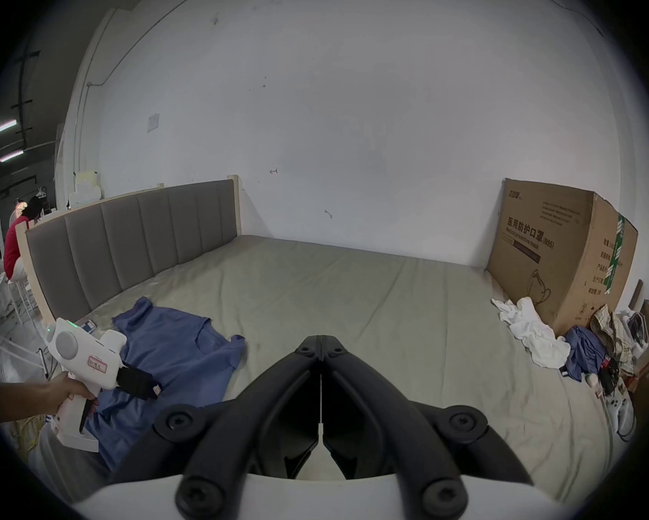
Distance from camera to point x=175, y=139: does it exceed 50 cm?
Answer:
yes
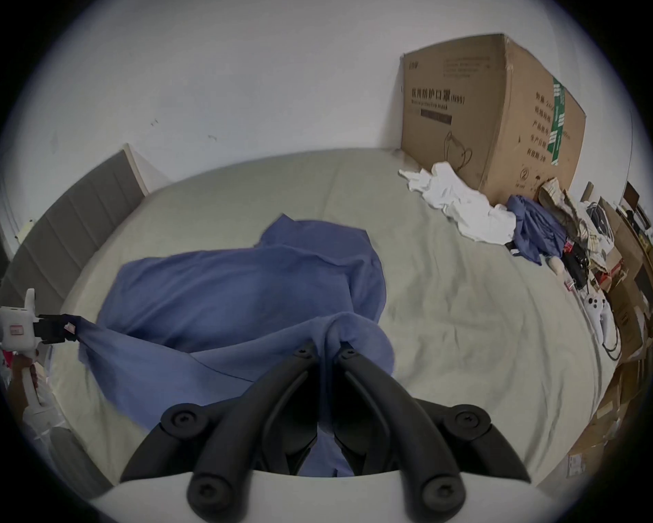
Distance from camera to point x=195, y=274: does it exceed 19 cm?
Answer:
yes
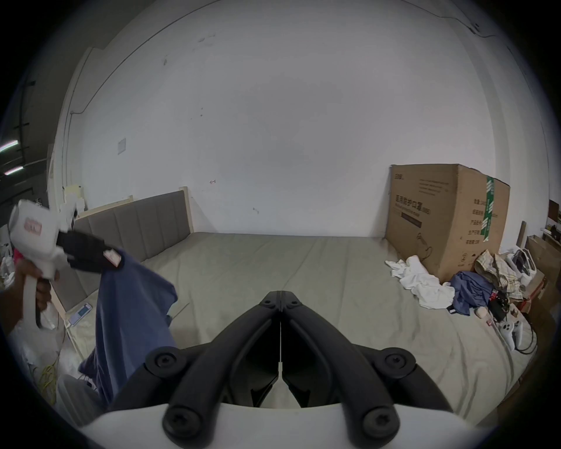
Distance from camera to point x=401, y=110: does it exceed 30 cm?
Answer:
yes
